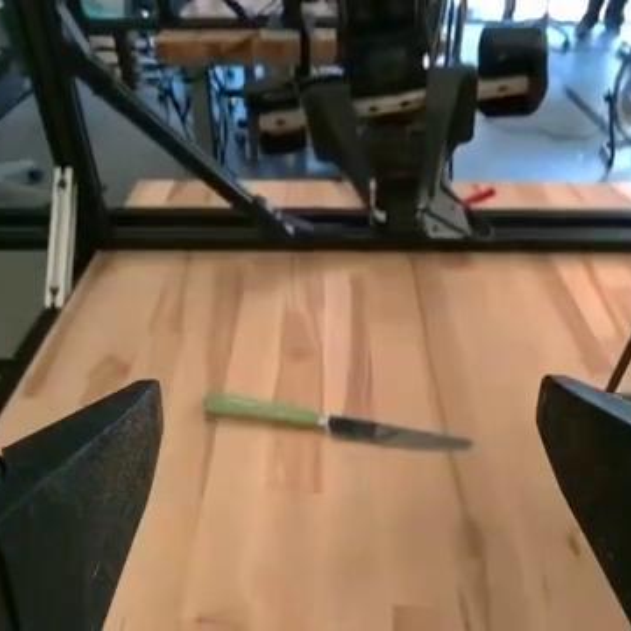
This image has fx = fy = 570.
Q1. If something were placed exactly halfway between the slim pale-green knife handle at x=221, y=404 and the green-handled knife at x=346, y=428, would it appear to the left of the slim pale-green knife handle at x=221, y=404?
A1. no

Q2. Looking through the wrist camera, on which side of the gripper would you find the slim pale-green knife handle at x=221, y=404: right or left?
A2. left

